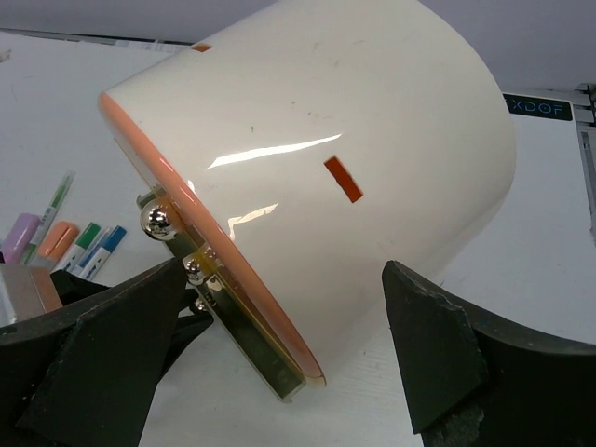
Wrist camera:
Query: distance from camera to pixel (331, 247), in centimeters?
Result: 15.8 cm
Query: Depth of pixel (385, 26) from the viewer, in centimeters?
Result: 18.7 cm
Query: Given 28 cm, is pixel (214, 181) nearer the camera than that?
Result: Yes
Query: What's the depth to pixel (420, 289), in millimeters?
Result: 112 mm
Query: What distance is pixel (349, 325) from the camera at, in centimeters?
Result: 17.7 cm
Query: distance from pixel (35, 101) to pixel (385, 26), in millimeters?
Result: 535 mm
